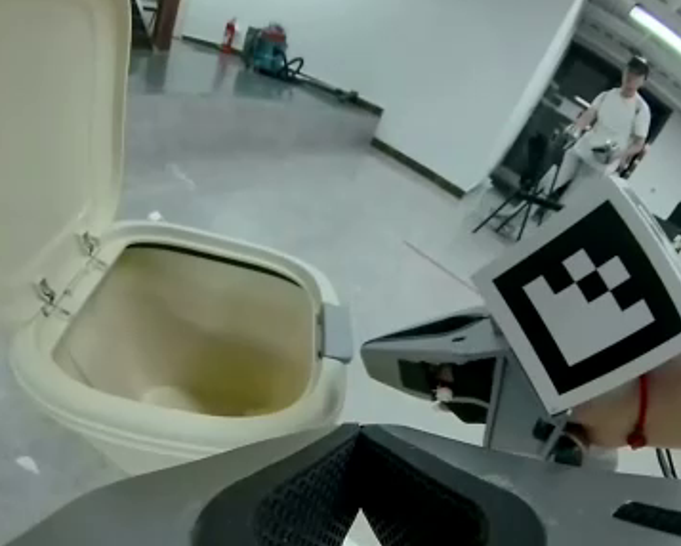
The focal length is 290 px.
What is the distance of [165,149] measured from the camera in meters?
1.136

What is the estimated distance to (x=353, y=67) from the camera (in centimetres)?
249.6

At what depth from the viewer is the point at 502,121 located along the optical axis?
6.599 ft

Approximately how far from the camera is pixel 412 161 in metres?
2.550

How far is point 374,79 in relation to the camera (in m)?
2.442

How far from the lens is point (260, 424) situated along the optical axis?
0.177m

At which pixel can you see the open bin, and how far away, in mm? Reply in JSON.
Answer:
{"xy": [182, 352], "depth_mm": 413}

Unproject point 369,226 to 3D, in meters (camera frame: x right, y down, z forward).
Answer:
(0.133, -0.219, 1.326)

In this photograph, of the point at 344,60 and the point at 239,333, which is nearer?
the point at 239,333

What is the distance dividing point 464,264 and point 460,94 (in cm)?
166.8

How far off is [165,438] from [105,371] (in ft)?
0.721

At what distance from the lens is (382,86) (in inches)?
95.83

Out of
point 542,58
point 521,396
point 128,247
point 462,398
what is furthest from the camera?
point 542,58

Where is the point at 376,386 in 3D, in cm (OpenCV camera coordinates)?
(9.0, 28.5, 68.7)

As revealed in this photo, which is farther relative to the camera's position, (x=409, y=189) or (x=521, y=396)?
(x=409, y=189)

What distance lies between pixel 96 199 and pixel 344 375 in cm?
27.5

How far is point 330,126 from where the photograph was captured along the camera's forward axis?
6.671 ft

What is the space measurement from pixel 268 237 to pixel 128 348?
2.225 ft
